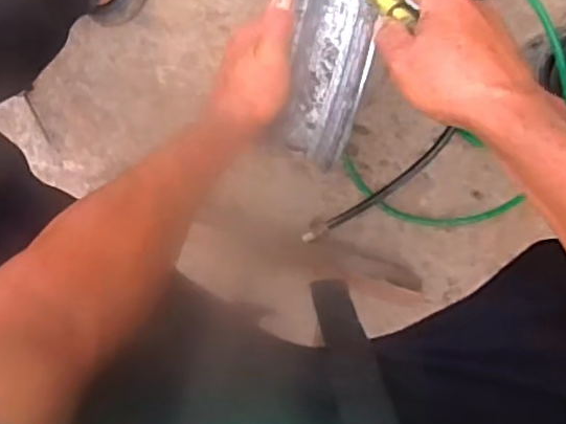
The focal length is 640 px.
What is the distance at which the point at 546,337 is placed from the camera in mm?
479

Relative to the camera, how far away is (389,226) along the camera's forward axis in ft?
2.737

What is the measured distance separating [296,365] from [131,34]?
52.9cm

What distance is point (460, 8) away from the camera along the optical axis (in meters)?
0.407

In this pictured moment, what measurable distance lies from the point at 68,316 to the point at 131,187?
0.374ft

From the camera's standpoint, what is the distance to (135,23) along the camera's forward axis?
785 mm

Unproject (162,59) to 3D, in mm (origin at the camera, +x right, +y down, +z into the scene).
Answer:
(-158, -200, 803)

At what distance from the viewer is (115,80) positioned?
0.811 meters

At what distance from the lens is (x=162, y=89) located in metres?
0.815

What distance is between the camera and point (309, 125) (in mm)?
598

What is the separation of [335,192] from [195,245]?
19.1cm

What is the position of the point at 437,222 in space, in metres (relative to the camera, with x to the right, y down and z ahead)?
(0.193, 0.008, 0.846)

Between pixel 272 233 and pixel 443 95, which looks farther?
pixel 272 233

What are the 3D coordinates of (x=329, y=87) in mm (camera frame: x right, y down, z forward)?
(40, -111, 561)

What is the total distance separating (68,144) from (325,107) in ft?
1.370

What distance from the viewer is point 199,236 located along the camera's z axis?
823 millimetres

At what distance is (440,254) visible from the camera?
2.854 ft

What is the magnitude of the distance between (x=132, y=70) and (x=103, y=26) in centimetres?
6.9

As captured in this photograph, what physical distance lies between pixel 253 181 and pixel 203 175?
354 mm
